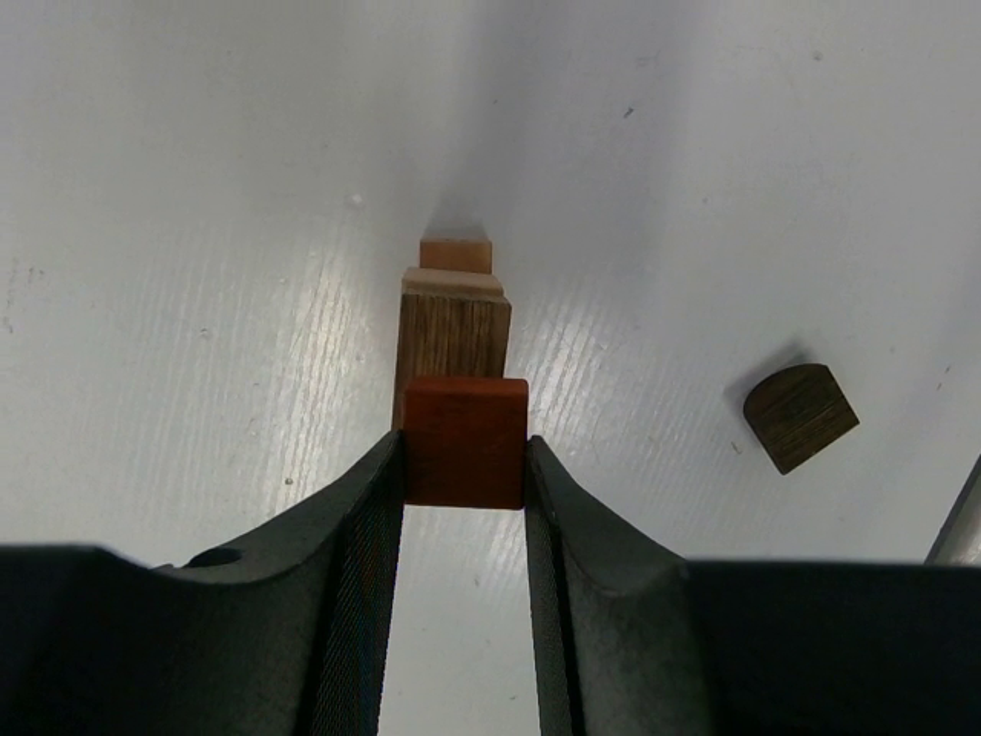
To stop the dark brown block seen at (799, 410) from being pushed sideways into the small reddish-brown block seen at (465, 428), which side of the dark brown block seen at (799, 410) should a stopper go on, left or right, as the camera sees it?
Left.
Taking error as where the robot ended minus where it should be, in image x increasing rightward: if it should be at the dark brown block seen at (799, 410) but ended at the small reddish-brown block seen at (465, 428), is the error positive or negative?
Negative.
